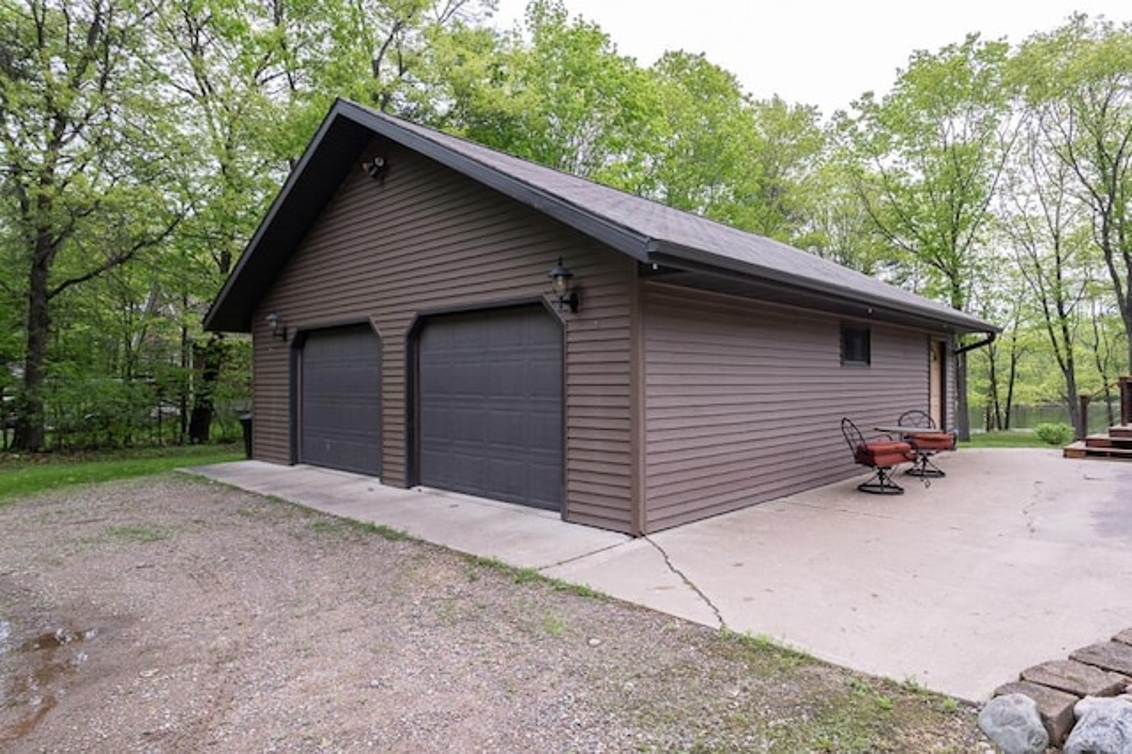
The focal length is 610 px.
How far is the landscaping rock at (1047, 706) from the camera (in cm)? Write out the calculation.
Edges: (1001, 686), (1064, 742)
True span ≈ 30.7 cm
Span in the image = √((1064 − 1001)² + (742 − 686)²) = 84 px
Depth = focal length × true span / span in the image = 610 × 30.7 / 84 = 222.9 cm
